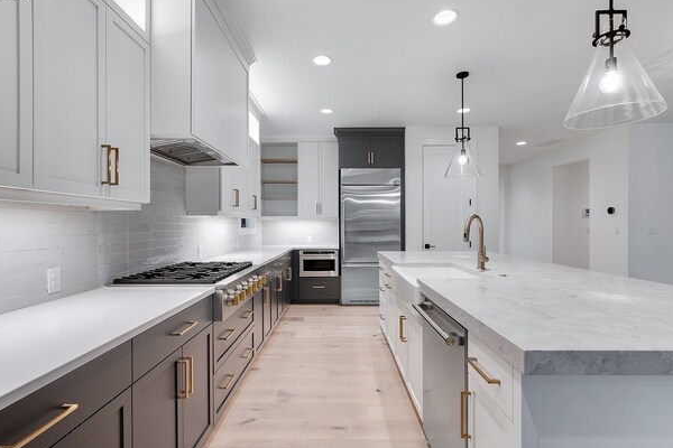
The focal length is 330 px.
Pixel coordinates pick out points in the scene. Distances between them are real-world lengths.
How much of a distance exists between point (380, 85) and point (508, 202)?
6.20 metres

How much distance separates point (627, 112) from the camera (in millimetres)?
1546

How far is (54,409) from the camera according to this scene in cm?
81

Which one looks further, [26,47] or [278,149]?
[278,149]

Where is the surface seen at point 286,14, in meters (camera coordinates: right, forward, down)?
(-0.34, 2.23, -1.44)

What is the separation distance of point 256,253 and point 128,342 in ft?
9.45

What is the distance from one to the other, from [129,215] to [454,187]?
4065 millimetres

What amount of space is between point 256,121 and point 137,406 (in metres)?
3.43

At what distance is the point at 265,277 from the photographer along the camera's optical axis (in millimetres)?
2997

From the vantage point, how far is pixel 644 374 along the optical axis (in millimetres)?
778

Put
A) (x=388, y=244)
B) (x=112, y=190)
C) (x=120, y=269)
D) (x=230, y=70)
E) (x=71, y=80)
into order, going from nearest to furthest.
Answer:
(x=71, y=80) → (x=112, y=190) → (x=120, y=269) → (x=230, y=70) → (x=388, y=244)

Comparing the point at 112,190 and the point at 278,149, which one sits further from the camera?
the point at 278,149

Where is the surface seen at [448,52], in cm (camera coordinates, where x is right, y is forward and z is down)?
(92, 271, -143)

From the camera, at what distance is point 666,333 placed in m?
0.87

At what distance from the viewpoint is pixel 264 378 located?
2.60m

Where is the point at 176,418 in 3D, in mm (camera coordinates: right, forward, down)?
(-711, 1448, 865)

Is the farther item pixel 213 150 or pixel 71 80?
pixel 213 150

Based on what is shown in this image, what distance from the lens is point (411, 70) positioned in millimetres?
3017

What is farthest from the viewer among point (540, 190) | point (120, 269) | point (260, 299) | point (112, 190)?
point (540, 190)

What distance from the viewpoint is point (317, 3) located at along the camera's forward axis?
2119 mm

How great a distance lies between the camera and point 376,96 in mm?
3648

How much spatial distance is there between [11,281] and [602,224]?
6.64 metres

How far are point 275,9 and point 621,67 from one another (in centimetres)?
196
